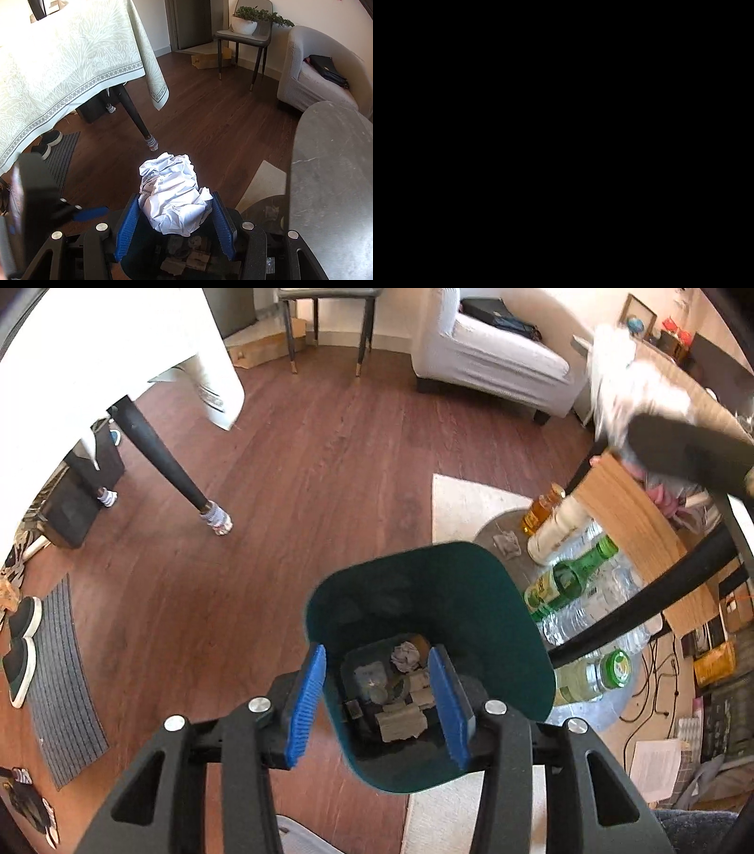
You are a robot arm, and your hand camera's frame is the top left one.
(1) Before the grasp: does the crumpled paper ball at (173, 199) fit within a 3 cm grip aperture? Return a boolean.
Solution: false
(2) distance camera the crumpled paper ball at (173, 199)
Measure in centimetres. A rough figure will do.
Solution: 10 cm
